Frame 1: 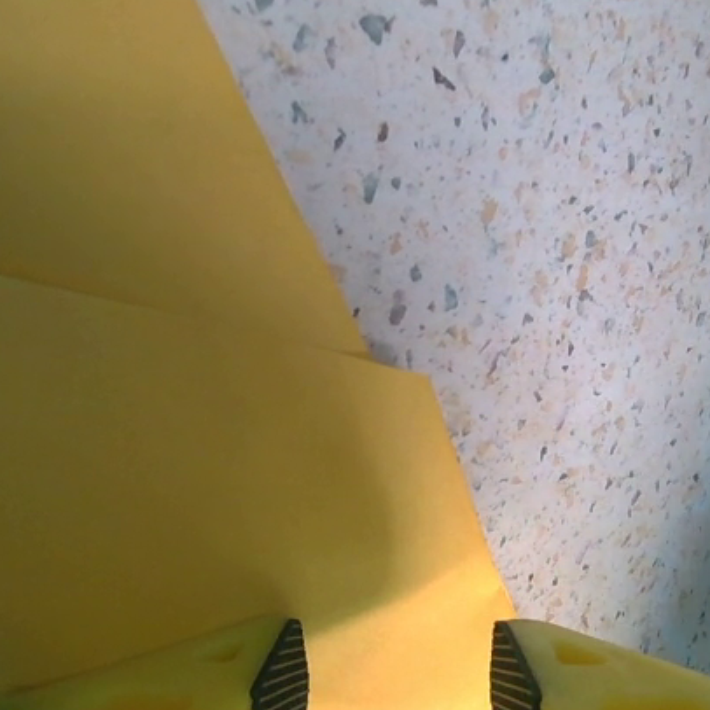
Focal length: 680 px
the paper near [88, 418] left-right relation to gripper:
left
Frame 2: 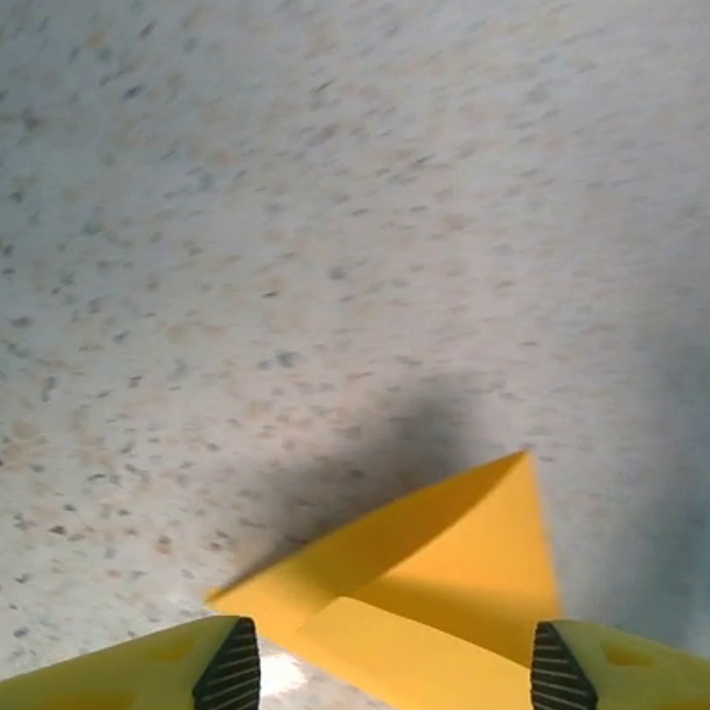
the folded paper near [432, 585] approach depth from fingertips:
5.6 cm
